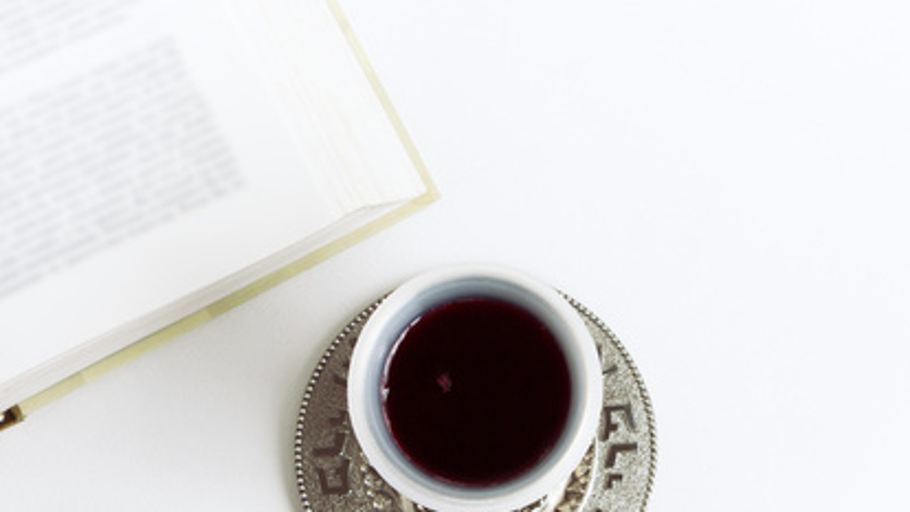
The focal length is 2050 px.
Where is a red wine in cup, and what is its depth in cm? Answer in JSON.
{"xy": [475, 392], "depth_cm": 61.2}
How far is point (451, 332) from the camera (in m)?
0.61
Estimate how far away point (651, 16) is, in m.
0.70
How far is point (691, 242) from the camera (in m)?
0.69
